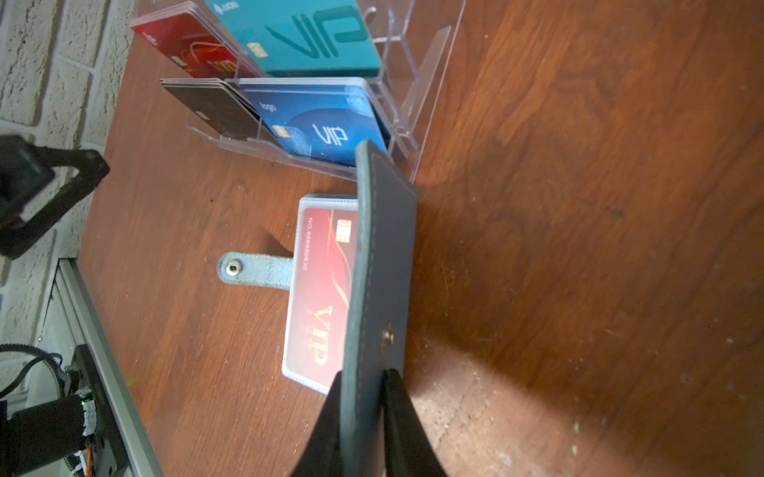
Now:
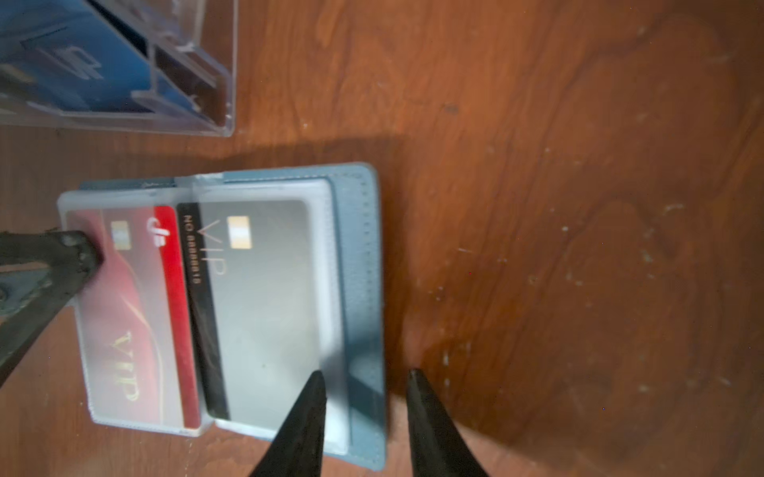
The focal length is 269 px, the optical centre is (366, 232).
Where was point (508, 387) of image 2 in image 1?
[645, 476]
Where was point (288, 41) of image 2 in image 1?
[472, 136]
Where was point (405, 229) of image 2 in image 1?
[552, 300]
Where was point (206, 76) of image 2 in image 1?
[405, 151]
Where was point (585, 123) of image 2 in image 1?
[763, 252]
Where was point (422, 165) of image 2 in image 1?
[579, 251]
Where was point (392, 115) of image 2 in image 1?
[556, 207]
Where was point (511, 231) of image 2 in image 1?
[667, 328]
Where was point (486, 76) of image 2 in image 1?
[656, 193]
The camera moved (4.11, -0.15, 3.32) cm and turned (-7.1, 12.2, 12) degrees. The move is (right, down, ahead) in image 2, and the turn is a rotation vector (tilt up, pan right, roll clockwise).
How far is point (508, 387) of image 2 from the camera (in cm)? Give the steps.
In image 1: (645, 476)
Lens distortion: small, but non-square pixels can throw off triangulation
Depth by eye ≈ 9.0 cm
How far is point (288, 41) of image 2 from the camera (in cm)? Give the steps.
In image 1: (472, 136)
Lens distortion: small, but non-square pixels can throw off triangulation
Depth by eye ≈ 10.0 cm
